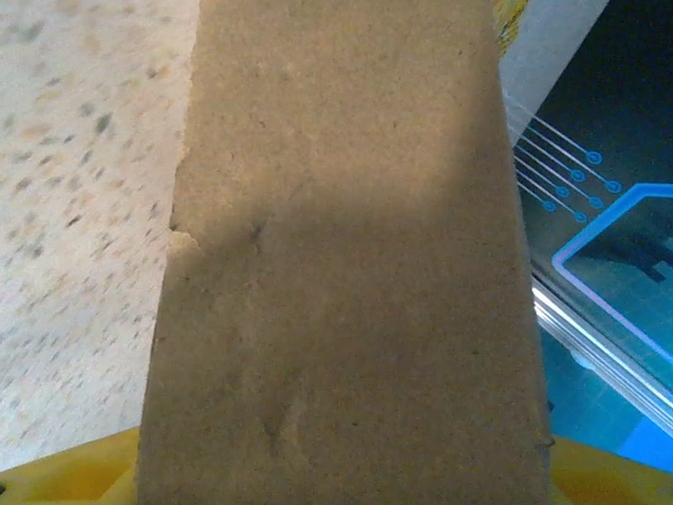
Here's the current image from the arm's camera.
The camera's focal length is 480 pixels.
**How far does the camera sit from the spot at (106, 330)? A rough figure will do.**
Around 17 cm.

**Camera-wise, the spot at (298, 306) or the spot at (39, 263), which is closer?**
The spot at (298, 306).

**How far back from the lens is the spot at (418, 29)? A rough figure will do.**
Around 7 cm.

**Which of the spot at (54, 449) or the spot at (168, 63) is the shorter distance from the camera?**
The spot at (168, 63).

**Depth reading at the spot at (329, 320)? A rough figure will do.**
Around 6 cm.

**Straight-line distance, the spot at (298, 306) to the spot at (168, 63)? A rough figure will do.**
Around 8 cm.

